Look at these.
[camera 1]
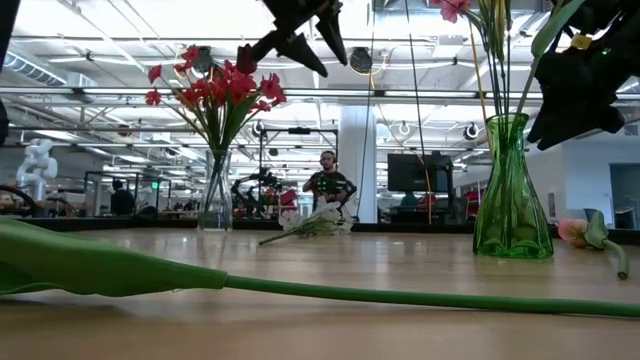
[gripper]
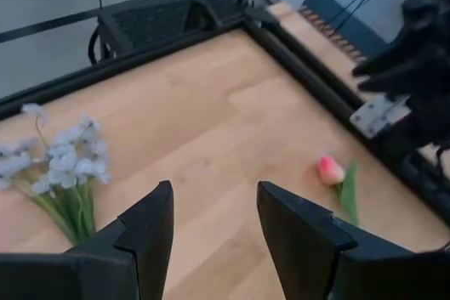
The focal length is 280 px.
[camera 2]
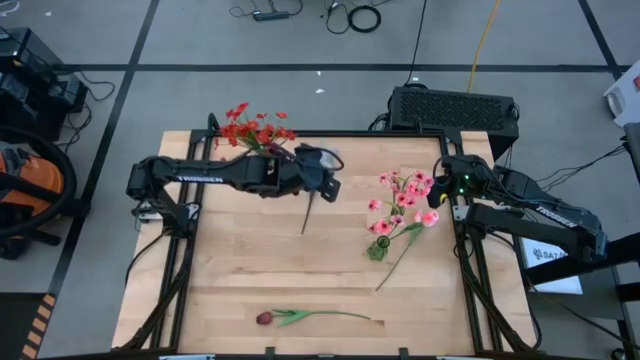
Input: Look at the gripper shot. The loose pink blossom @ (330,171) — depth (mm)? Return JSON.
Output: {"answer_mm": 413}
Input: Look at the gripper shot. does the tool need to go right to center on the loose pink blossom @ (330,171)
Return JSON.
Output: {"answer": true}
